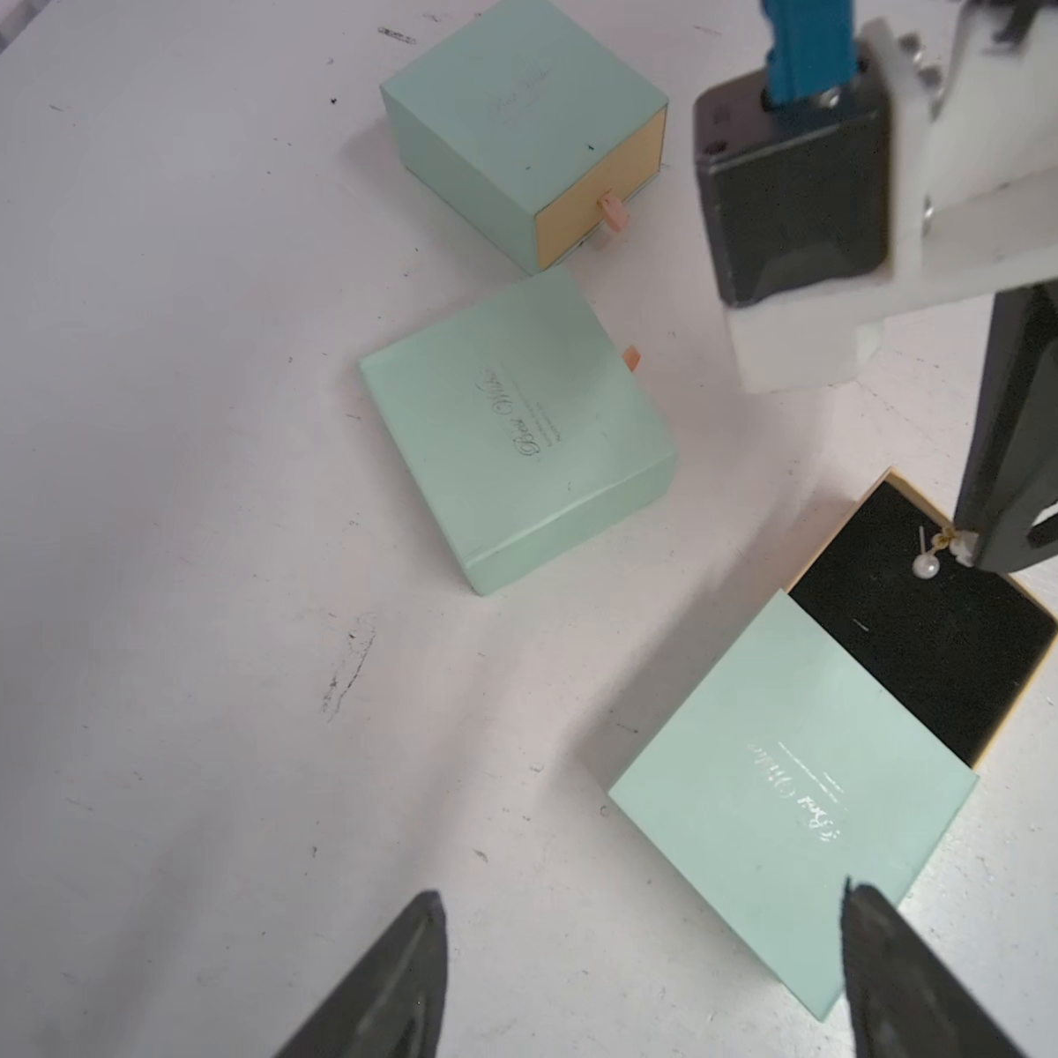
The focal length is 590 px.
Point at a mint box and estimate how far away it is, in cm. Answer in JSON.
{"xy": [529, 431], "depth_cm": 21.6}
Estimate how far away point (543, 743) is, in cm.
22.1
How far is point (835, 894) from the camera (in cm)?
18.7
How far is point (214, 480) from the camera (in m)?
0.238
